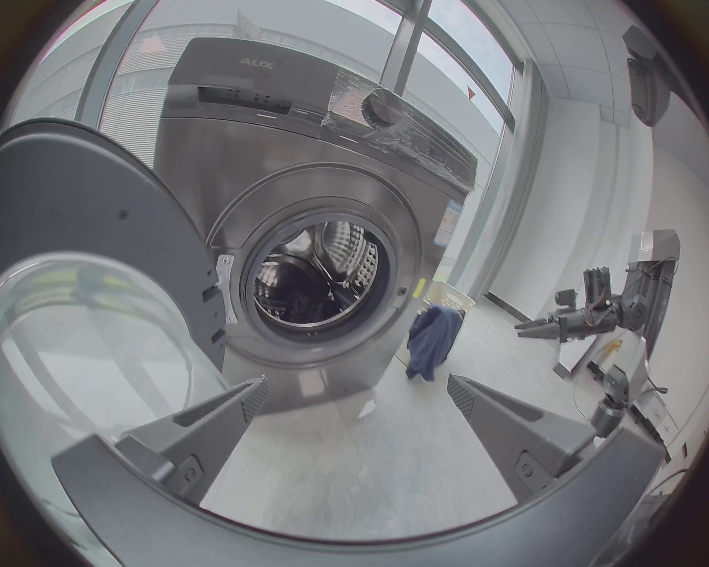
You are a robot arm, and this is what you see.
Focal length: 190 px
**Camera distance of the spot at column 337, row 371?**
20.4 inches from the camera.

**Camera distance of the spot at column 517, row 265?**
70.5 inches from the camera.

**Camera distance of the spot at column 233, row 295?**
11.3 inches from the camera.

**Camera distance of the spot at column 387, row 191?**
12.3 inches from the camera.

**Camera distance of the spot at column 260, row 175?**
8.6 inches from the camera.

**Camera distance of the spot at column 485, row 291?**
80.1 inches from the camera.

